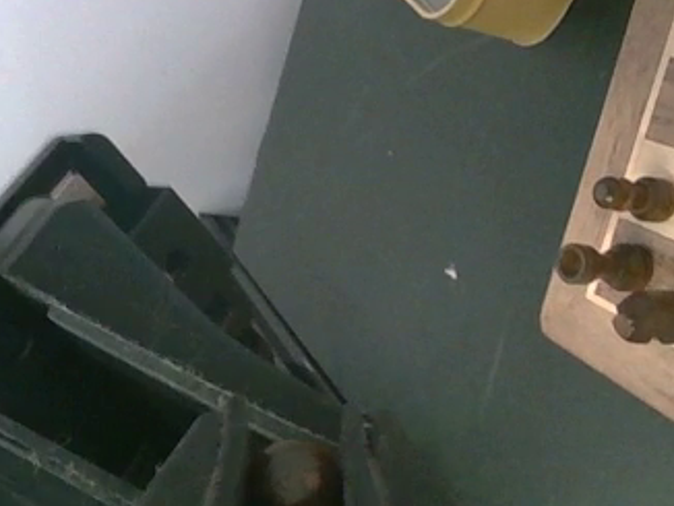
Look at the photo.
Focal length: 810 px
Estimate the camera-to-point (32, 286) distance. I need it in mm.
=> 131 mm
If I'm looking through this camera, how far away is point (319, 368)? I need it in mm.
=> 514 mm
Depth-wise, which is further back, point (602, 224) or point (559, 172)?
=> Point (559, 172)
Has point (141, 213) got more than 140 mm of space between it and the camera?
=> Yes
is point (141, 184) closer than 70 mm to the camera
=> No
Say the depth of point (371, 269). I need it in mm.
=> 480 mm
